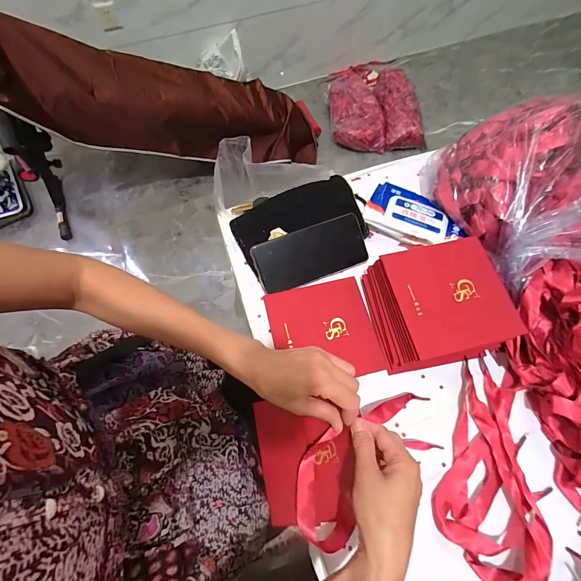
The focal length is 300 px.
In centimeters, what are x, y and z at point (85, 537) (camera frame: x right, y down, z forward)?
(-16.3, 19.7, 24.0)

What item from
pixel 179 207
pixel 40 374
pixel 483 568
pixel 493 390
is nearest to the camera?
pixel 40 374

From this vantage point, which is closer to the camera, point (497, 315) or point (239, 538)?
point (497, 315)

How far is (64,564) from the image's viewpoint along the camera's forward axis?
20.8 centimetres

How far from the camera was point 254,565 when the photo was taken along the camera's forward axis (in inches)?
26.95

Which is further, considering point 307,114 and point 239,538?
point 307,114

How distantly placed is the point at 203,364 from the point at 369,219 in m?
0.352

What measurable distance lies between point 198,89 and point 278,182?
98.8 cm

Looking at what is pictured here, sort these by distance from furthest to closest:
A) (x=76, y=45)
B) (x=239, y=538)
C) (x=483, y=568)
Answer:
(x=76, y=45) → (x=239, y=538) → (x=483, y=568)

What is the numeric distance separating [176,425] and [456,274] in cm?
43.3

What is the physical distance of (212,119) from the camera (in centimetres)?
130.6

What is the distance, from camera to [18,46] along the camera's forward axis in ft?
3.150

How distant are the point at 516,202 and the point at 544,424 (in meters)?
0.290

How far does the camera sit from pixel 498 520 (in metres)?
0.347

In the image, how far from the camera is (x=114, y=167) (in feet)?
5.097

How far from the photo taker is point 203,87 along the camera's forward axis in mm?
1298

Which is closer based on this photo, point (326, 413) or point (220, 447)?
point (326, 413)

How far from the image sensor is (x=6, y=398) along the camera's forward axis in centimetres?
21.7

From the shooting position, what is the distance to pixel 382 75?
5.156ft

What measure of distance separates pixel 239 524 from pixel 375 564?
280 millimetres

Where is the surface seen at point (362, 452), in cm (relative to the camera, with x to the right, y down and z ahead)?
(7.1, 16.0, 29.9)

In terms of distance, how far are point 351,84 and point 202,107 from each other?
0.800 m

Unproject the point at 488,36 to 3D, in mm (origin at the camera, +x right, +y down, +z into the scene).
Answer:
(1131, -1453, 1729)
